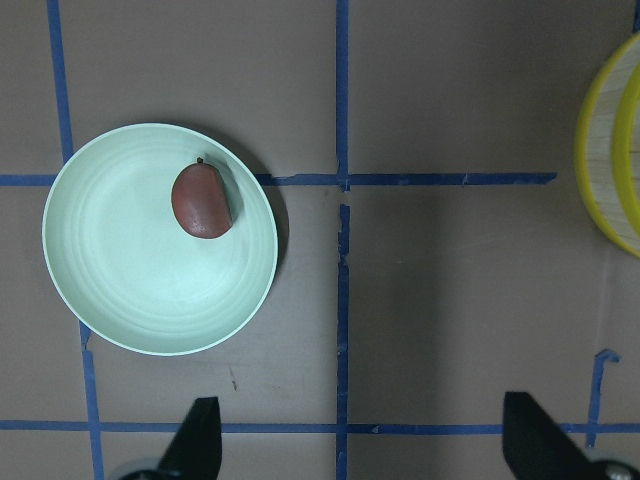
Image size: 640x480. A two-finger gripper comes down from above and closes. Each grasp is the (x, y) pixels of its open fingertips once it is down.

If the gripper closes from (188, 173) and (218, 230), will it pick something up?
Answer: No

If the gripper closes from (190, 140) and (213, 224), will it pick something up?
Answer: No

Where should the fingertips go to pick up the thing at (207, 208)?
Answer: [[169, 201], [244, 196]]

